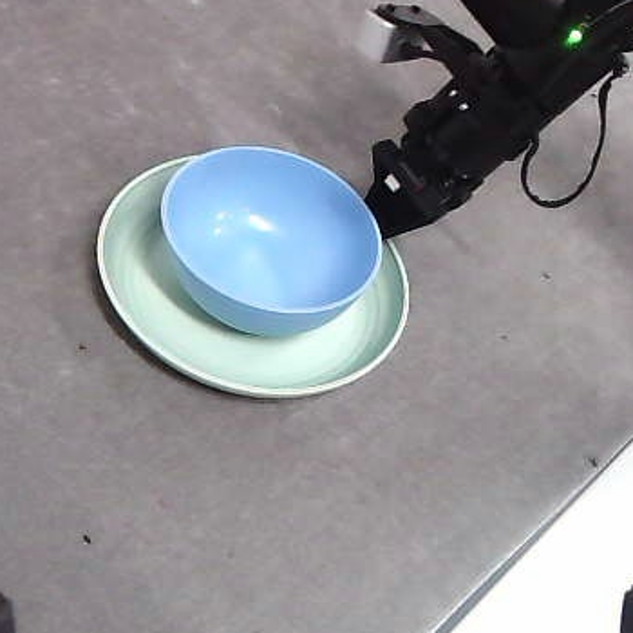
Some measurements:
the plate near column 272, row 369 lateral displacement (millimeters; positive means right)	-31
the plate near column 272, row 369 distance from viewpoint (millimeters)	503
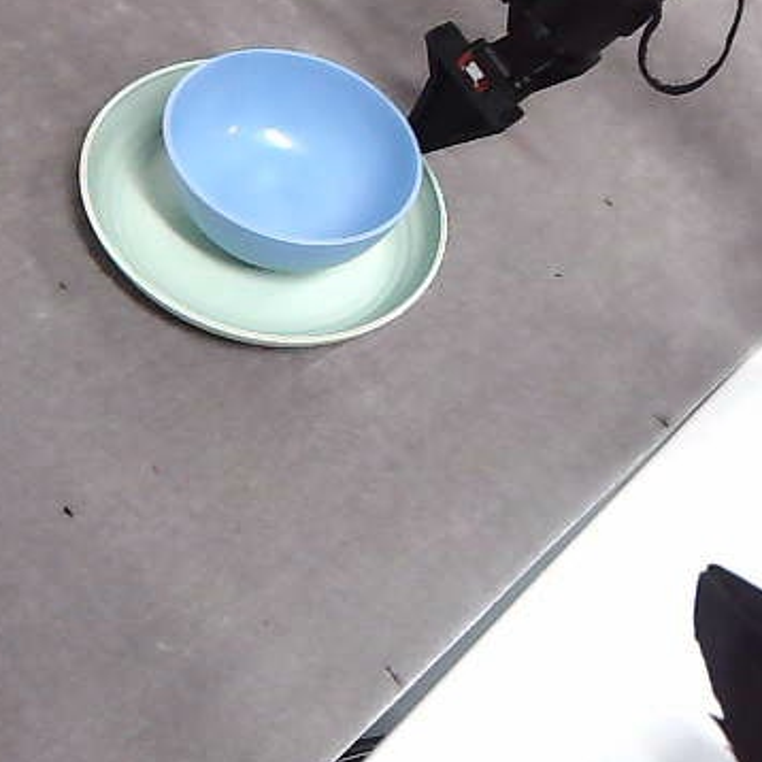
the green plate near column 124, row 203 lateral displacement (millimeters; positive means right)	-116
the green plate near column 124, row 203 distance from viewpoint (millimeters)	509
